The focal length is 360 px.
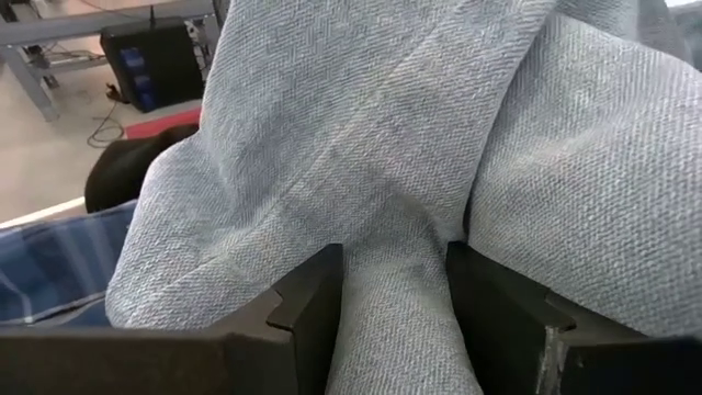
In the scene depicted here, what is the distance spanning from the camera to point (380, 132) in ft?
0.30

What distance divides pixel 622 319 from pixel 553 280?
13 millimetres

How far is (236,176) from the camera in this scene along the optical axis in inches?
4.28

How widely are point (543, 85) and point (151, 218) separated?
112 millimetres

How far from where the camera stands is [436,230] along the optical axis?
0.10 metres

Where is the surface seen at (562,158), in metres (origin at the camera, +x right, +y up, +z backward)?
(0.045, 0.009, -0.076)

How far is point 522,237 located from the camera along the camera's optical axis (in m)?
0.08

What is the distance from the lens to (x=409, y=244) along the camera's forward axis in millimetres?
101

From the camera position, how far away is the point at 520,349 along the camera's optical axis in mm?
65

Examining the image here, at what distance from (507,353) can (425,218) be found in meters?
0.04

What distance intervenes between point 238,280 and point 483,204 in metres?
0.07

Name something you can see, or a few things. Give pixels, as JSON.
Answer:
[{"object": "denim", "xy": [330, 144]}]

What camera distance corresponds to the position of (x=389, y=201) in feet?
0.32

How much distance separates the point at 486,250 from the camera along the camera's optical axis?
90 mm

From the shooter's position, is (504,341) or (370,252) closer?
(504,341)

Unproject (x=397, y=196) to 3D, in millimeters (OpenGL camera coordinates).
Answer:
(12, 1, -96)
